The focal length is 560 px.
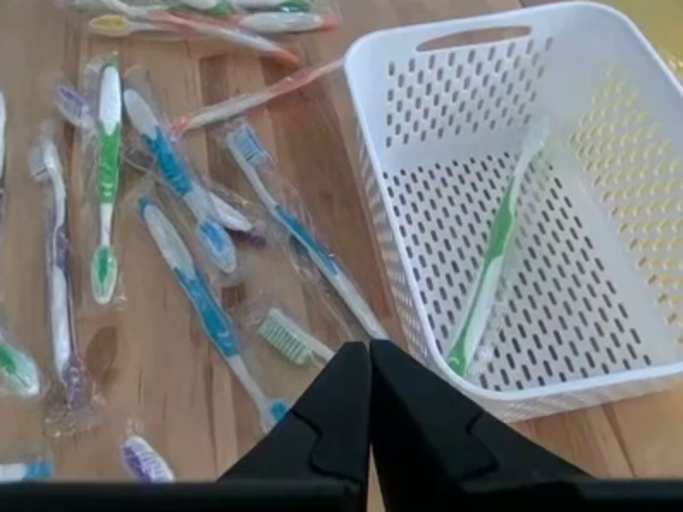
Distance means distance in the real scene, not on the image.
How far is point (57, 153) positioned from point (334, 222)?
187mm

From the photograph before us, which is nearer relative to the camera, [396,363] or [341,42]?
[396,363]

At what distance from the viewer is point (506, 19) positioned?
29.1 centimetres

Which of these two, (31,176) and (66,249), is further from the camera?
(31,176)

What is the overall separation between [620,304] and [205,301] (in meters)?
0.215

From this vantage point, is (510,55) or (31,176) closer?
(510,55)

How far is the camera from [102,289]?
0.983ft

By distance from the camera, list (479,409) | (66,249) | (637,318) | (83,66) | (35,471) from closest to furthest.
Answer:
1. (479,409)
2. (35,471)
3. (637,318)
4. (66,249)
5. (83,66)

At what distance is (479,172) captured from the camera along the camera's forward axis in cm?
34.0

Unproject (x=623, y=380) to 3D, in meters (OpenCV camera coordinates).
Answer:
(0.095, 0.042, 0.191)

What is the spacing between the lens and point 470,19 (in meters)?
0.287

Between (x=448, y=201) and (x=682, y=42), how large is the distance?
0.664 feet

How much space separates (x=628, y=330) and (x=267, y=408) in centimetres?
18.4

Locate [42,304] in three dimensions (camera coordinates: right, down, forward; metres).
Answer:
(-0.162, 0.027, 0.297)

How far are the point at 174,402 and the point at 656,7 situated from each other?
1.201 ft

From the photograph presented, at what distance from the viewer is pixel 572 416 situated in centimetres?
26.4

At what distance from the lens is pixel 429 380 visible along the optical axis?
0.279 feet

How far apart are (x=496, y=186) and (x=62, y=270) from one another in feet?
0.829

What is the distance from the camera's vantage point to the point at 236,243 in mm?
317

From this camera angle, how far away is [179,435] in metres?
0.260

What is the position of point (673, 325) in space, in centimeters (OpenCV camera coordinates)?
(16.1, 3.4, 27.5)

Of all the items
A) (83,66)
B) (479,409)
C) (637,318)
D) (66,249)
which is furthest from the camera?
(83,66)

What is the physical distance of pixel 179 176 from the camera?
0.325 meters
